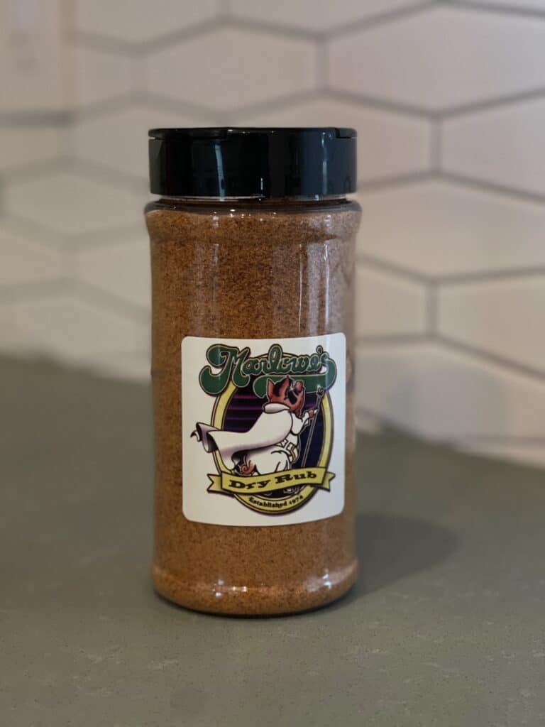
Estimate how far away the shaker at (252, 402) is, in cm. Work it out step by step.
Edges: (249, 127), (249, 617)
Real span ≈ 16.6 cm
Span in the image = 617 − 127 = 490 px
Focal length ≈ 1340 px
Depth = focal length × real span / span in the image = 1340 × 16.6 / 490 = 45.4 cm
